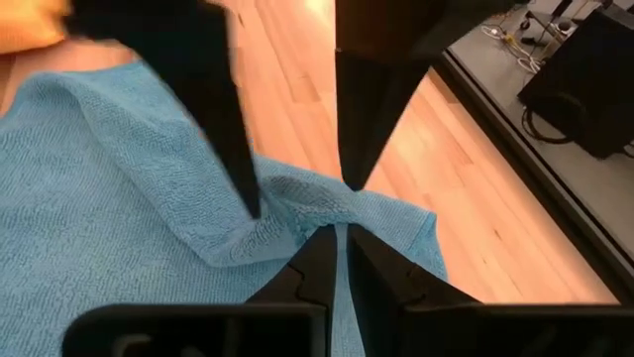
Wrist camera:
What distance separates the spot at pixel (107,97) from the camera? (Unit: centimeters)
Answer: About 21.8 centimeters
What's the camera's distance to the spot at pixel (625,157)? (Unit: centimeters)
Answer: About 185.8 centimeters
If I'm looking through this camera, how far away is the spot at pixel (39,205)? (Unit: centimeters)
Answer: About 18.2 centimeters
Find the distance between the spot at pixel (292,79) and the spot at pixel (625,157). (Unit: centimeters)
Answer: About 240.3 centimeters
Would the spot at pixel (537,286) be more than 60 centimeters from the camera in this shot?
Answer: No
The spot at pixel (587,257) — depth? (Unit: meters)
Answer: About 0.246 meters
